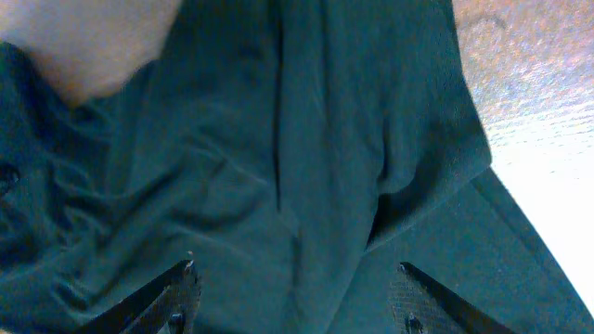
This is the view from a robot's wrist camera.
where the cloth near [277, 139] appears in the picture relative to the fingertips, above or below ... above
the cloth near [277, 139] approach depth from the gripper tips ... 146 mm
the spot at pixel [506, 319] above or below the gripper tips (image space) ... below
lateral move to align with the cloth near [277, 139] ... left: 13 mm
